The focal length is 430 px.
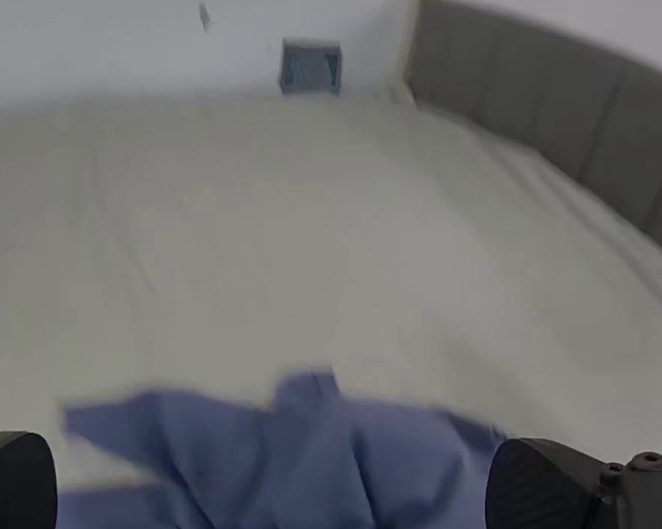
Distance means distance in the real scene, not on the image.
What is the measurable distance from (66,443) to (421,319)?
1.118 feet

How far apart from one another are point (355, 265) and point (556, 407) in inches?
10.28

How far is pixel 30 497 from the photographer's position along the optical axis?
0.235 ft

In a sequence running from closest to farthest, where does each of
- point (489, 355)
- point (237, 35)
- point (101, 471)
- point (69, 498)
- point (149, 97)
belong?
point (69, 498), point (101, 471), point (489, 355), point (149, 97), point (237, 35)

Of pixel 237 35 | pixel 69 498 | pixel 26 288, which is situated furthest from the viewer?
pixel 237 35

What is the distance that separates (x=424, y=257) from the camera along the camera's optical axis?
519 millimetres

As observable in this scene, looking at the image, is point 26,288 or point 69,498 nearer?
point 69,498

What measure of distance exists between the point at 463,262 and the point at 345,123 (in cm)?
45.9

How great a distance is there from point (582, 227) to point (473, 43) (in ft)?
1.785

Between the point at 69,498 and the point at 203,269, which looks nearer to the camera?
the point at 69,498

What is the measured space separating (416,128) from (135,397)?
786mm

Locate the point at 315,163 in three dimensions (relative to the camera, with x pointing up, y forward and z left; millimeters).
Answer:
(160, 671, 23)

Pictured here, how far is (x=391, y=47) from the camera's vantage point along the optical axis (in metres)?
1.189

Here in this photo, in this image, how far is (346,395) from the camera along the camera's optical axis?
34.9cm

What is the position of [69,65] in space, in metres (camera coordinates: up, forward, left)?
(0.475, 0.825, 0.616)

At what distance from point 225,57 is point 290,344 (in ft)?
2.937

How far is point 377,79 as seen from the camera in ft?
4.062

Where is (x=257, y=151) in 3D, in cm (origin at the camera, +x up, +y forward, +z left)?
(18.2, 67.1, 11.7)

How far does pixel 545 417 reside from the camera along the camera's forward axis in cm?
36.5

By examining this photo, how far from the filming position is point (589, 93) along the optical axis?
26.71 inches

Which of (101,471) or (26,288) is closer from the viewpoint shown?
(101,471)

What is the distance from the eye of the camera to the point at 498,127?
0.892 meters

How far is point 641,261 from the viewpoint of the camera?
585 mm
